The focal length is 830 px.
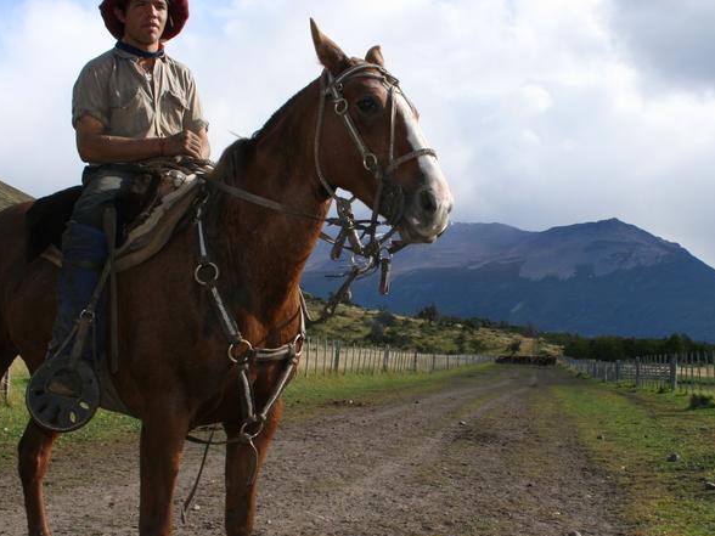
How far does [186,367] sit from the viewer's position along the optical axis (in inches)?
158

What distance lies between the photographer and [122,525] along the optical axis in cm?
686

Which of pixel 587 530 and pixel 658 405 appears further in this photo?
pixel 658 405

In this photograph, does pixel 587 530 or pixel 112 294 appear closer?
pixel 112 294

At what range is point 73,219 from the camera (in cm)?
455

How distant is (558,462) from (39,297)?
9923 mm

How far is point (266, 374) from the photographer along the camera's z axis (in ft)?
14.0

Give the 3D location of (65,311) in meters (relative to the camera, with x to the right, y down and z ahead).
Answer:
(-1.53, 0.23, 4.35)

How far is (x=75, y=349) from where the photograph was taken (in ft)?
14.0

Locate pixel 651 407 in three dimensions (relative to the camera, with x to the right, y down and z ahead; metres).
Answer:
(10.16, 4.84, 28.51)

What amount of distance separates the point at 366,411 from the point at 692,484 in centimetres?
1178

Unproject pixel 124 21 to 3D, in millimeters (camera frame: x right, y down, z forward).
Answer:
(-1411, -1492, 5132)

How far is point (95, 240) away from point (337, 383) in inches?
1277

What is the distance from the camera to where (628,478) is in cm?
1136

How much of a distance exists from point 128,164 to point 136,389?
4.39ft

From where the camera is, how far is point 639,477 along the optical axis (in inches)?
452

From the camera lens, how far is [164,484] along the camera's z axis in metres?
3.92

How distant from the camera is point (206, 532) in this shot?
268 inches

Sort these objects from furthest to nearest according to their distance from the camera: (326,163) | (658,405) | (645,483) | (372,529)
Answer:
(658,405) → (645,483) → (372,529) → (326,163)

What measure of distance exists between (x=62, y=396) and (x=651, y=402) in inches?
1209

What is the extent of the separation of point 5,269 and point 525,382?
5004cm

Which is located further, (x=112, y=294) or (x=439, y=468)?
(x=439, y=468)

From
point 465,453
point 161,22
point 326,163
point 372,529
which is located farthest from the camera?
point 465,453
